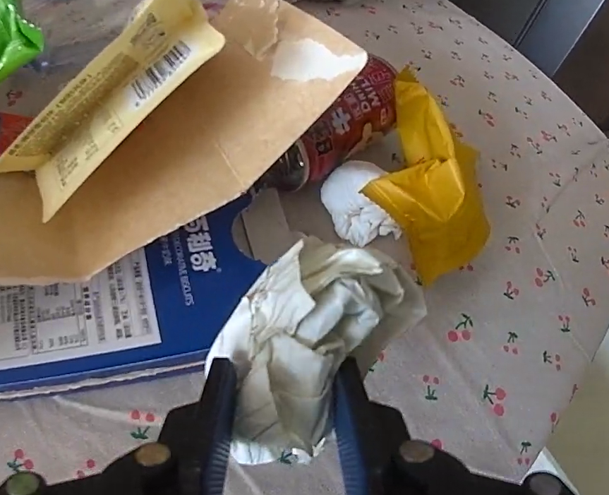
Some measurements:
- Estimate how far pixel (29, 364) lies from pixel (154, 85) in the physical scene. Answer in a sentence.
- I get 11.1 cm.
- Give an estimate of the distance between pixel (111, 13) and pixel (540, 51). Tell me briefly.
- Roughly 51.4 cm.
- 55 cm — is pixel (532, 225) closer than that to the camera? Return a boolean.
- True
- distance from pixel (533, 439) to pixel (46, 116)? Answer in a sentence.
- The distance is about 25.9 cm.
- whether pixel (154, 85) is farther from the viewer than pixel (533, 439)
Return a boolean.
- False
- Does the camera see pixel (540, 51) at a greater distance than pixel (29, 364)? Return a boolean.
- True
